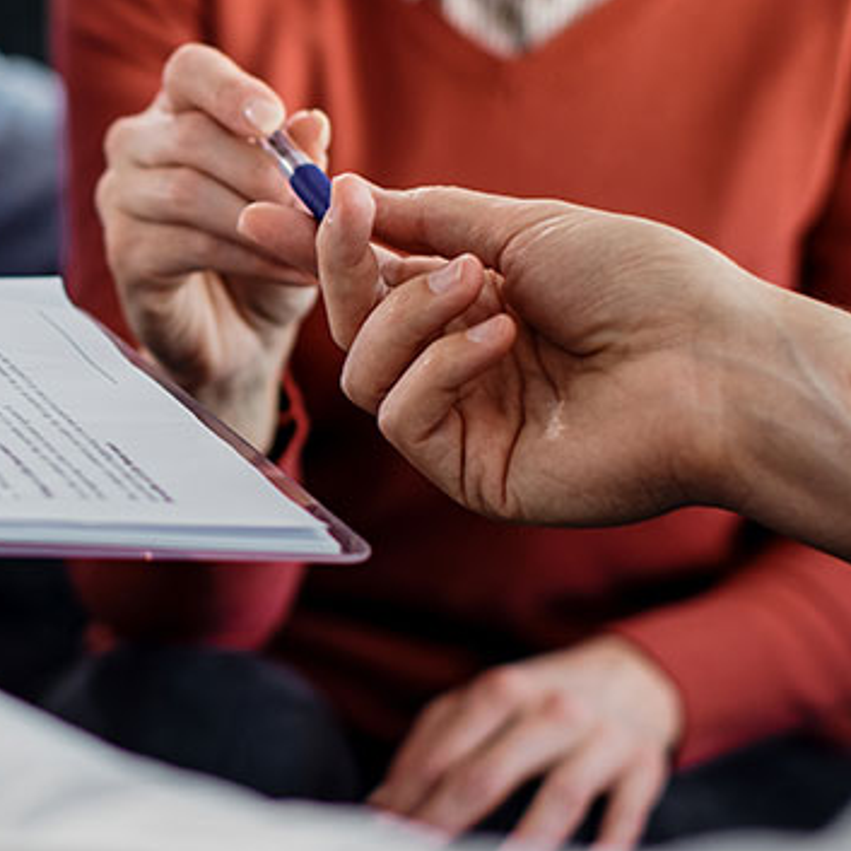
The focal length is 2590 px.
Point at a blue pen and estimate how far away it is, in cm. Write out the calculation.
Position in the image: (300, 174)
Edges: (273, 136), (326, 210)
Size in pixels = √((326 - 273)² + (210 - 136)²) = 91 px
Physical size ≈ 2.9 cm
Distance = focal length · physical size / size in pixels = 2590 · 2.9 / 91 = 82.5 cm
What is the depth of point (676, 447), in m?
0.815
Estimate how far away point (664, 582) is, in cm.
102.3
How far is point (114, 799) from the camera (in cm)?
58.9
